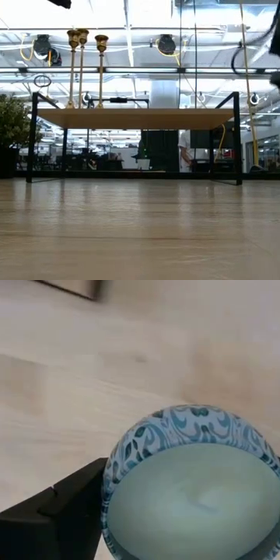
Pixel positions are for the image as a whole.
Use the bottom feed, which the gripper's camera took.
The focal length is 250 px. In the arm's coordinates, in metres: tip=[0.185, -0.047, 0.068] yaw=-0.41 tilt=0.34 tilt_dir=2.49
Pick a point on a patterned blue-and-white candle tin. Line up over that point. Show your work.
Patterned blue-and-white candle tin: at (197, 490)
Going straight down, the gripper lands at: (185, 464)
Gap right in the picture ≈ 0.011 m
Gap up in the picture ≈ 0.007 m (measured in the arm's xy plane; from this camera angle, the point appears below the landing spot)
Picture right, in the arm's axes = (cos(yaw), sin(yaw)) = (cos(-0.41), sin(-0.41)) = (0.917, -0.399)
Picture up, in the arm's axes = (-sin(yaw), cos(yaw)) = (0.399, 0.917)
Move = gap right * picture right + gap up * picture up = 0.011 * (0.917, -0.399) + 0.007 * (0.399, 0.917) = (0.013, 0.002) m
Target = tip + move = (0.185, -0.047) + (0.013, 0.002) = (0.198, -0.045) m
Length of the move = sqrt(0.013^2 + 0.002^2) = 0.013 m
Already lined up (within 0.02 m)? 0.013 < 0.02, so yes
